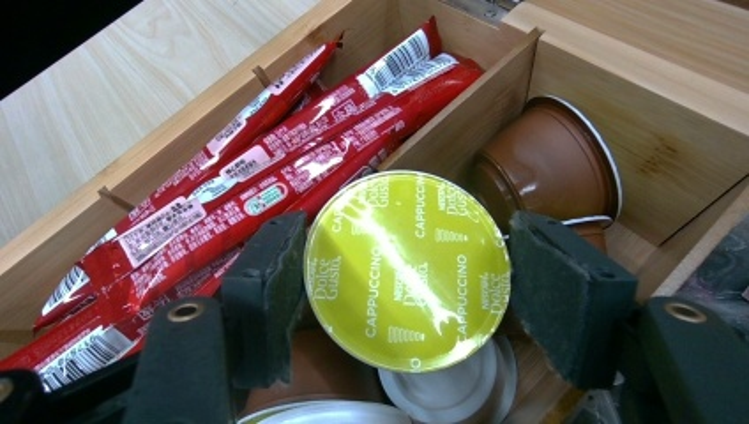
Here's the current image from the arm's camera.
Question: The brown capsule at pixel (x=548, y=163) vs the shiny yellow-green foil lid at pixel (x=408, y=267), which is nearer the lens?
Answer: The shiny yellow-green foil lid.

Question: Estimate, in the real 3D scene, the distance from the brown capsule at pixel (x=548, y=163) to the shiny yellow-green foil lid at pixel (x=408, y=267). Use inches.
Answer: 2.5 inches.

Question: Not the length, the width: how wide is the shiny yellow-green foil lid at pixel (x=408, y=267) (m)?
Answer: 0.046 meters.

